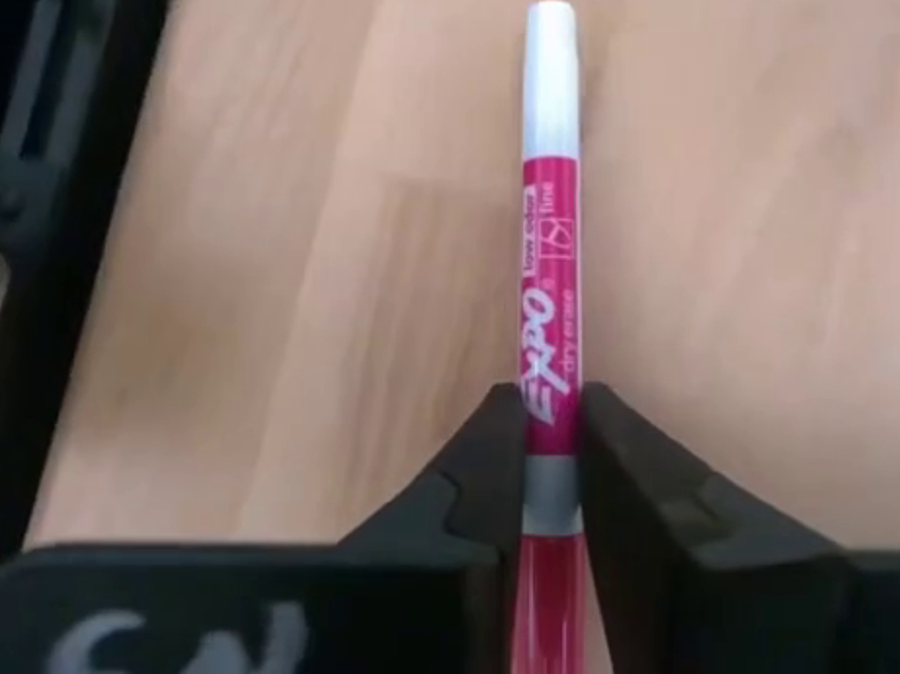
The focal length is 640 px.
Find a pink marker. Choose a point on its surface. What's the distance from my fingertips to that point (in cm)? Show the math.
Where the fingertips would meet: pixel (553, 430), depth ≈ 10.9 cm
Pink marker: pixel (541, 342), depth ≈ 10.6 cm
Forward = object depth - fingertip depth = 10.6 - 10.9 = -0.3 cm
Right of the fingertips ≈ -0.2 cm
Down from the fingertips ≈ -1.5 cm
Total distance = √(forward² + right² + down²) = √((-0.3)² + (-0.2)² + (-1.5)²) = 1.5 cm
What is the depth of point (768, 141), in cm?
11.9
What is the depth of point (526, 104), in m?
0.12
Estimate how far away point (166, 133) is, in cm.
13.9
